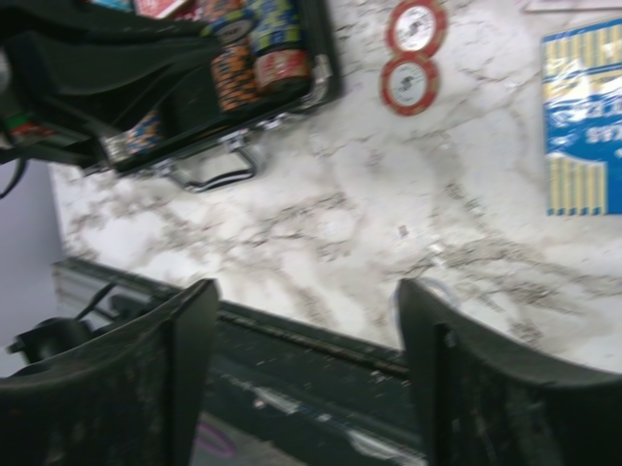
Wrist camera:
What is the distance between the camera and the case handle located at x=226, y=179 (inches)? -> about 15.3 inches
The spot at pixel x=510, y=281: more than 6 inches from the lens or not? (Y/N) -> Y
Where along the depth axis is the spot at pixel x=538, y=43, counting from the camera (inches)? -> about 8.8 inches
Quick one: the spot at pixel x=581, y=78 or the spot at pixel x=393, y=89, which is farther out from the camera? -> the spot at pixel x=393, y=89
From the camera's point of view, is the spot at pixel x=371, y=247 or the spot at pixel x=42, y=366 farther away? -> the spot at pixel x=371, y=247
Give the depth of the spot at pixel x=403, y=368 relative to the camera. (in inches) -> about 12.6 inches
